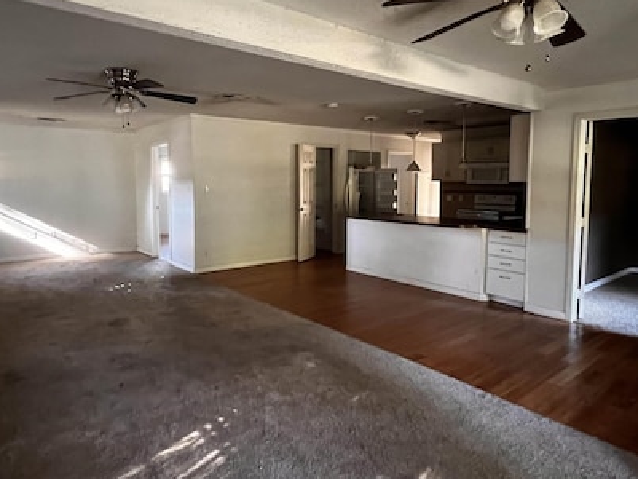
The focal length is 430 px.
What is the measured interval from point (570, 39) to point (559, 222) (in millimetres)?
2613

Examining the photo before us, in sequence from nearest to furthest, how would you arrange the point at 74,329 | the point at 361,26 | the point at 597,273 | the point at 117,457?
the point at 117,457 < the point at 361,26 < the point at 74,329 < the point at 597,273

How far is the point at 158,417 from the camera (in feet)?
8.32

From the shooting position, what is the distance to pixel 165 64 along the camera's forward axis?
341cm

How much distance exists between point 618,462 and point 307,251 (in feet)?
18.1

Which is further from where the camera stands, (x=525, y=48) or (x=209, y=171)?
(x=209, y=171)

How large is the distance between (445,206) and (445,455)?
17.8 feet

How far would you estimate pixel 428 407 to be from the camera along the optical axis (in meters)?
2.66

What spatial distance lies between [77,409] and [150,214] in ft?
17.9

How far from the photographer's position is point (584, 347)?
146 inches

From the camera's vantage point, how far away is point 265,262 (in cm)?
707

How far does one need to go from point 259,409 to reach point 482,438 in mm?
1232

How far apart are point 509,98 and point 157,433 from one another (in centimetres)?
389

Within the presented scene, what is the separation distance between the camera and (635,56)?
3.20 metres

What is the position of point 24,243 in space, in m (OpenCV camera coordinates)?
(-4.88, 0.05, 7.04)

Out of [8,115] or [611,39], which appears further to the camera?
[8,115]

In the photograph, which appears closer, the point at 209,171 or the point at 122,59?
the point at 122,59

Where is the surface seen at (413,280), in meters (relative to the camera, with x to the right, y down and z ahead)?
(1.20, 0.50, 5.65)

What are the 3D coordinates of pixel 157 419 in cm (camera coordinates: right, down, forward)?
(-93, 101, 252)

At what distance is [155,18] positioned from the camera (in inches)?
75.4

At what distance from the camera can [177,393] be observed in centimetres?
281

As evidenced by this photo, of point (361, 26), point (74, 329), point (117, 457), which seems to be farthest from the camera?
point (74, 329)

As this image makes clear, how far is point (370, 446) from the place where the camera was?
2.28m
